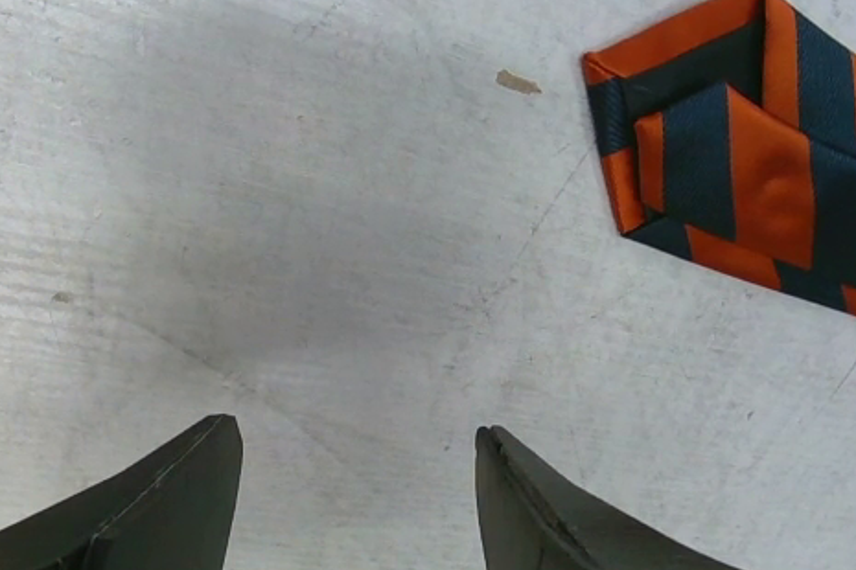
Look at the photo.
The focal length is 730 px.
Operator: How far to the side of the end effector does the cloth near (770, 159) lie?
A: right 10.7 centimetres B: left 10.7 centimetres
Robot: A
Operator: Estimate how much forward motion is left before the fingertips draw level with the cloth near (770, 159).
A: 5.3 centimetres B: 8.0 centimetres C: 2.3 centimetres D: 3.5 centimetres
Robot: B
